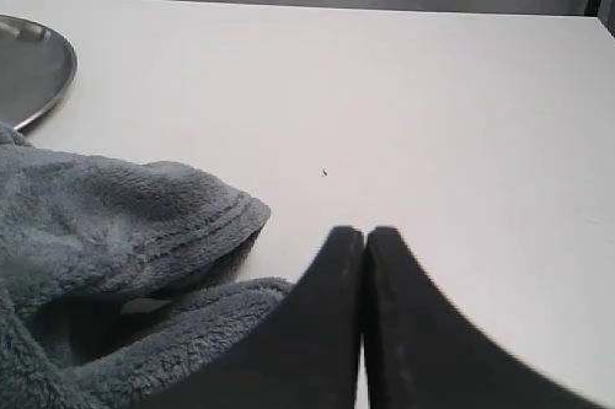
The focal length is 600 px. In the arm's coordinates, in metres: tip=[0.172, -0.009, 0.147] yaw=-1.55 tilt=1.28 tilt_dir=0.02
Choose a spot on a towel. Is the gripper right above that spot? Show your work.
Towel: at (78, 240)
Where the gripper would land: below the image
Offset right in the image ≈ -0.099 m
Offset up in the image ≈ 0.078 m
Image right, in the arm's axes = (cos(yaw), sin(yaw)) = (cos(-1.55), sin(-1.55)) = (0.021, -1.000)
Image up, in the arm's axes = (-sin(yaw), cos(yaw)) = (1.000, 0.021)
Move = offset right * image right + offset up * image up = -0.099 * (0.021, -1.000) + 0.078 * (1.000, 0.021) = (0.076, 0.101) m
Goal = tip + move = (0.172, -0.009) + (0.076, 0.101) = (0.248, 0.092) m
Distance to move = sqrt(0.076^2 + 0.101^2) = 0.126 m
Lined up (within 0.02 m)? 0.126 >= 0.02, so no
